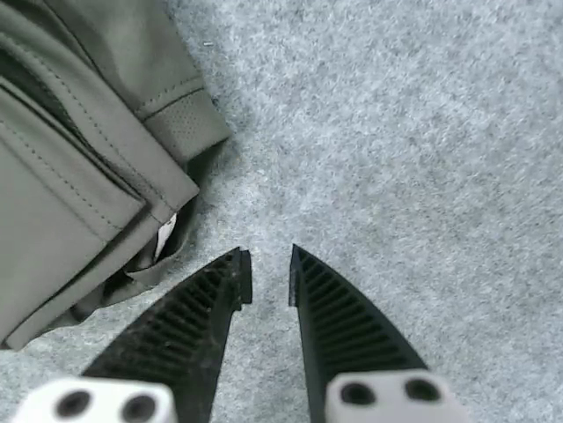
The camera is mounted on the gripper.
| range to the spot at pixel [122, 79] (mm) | 137 |
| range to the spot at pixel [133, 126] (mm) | 136 |
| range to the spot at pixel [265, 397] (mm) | 214 |
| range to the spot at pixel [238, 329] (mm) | 198 |
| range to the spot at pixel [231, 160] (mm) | 167 |
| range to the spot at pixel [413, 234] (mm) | 180 |
